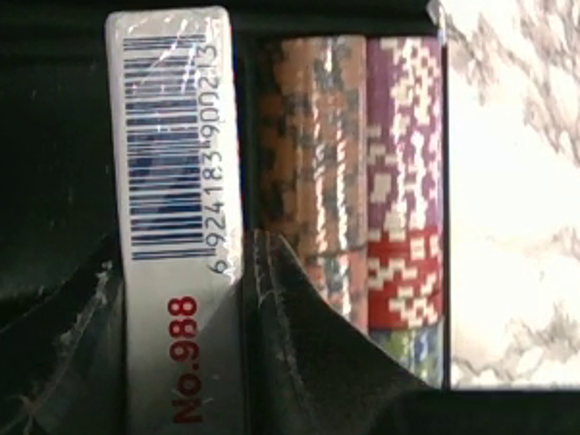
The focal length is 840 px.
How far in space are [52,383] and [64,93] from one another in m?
0.163

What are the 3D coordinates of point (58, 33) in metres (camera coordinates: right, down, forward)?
(-0.057, -0.045, 0.199)

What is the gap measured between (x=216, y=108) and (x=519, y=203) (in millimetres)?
356

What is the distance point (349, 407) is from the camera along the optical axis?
7.5 cm

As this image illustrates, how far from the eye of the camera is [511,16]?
428mm

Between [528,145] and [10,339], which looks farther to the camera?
[528,145]

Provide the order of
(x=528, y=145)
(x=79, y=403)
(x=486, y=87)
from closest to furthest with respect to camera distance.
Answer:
(x=79, y=403) < (x=486, y=87) < (x=528, y=145)

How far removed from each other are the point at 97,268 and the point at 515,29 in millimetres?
359

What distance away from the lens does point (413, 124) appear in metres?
0.292

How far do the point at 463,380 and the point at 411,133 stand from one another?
17.7 centimetres

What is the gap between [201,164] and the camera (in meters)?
0.120

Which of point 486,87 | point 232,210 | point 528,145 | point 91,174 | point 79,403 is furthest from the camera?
point 528,145

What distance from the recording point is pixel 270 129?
26.2cm

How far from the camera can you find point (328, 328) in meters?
0.100

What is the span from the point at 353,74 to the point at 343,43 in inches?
0.42

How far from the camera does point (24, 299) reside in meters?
0.228

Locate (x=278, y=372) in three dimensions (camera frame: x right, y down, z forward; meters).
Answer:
(-0.001, 0.016, 0.089)

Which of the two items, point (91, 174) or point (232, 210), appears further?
point (91, 174)

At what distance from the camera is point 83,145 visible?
0.238m

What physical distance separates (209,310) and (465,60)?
12.03 inches

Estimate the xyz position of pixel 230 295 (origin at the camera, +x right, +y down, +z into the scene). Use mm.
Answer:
(-9, 11, 123)

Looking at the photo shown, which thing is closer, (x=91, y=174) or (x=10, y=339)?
(x=10, y=339)

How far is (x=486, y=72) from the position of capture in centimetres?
41.4
